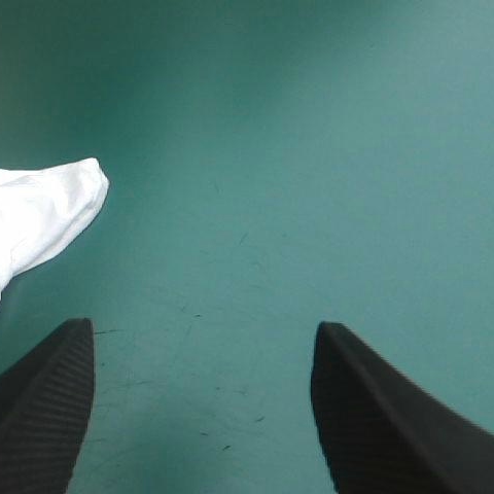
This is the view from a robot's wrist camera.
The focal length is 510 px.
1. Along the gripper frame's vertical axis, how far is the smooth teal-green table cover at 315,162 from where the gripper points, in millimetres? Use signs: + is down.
45
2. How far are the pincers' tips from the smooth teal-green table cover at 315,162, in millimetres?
392
